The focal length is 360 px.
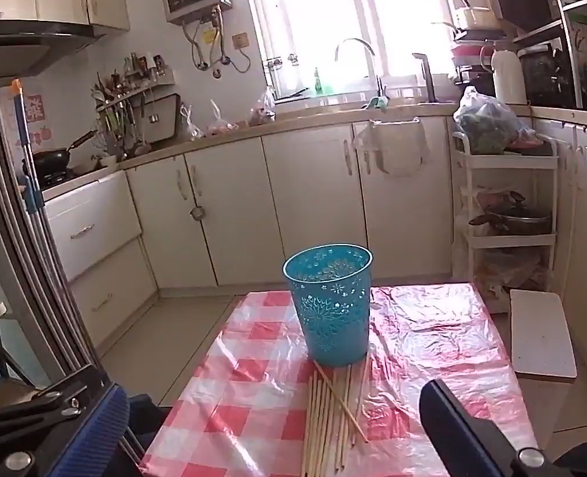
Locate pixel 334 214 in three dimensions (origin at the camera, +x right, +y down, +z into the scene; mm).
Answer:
(170, -102, 1472)

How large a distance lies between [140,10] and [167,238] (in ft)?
5.017

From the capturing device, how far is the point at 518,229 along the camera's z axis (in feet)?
3.462

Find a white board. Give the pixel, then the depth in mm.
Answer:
[542,333], 698 mm

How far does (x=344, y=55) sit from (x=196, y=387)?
182.6 centimetres

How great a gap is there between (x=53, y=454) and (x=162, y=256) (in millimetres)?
1783

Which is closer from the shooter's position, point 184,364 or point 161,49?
point 184,364

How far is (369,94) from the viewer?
1.800 m

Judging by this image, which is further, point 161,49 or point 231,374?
point 161,49

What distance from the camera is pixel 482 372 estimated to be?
0.440 m

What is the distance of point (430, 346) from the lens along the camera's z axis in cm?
52.8

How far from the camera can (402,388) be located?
0.453 m

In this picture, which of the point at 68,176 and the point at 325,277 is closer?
the point at 325,277

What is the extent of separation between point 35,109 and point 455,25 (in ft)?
7.621

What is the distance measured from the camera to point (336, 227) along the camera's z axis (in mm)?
1490

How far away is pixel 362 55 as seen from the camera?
1743 mm

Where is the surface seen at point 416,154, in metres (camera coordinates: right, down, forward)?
(0.435, -0.305, 1.189)

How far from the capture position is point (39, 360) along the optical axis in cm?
51.4
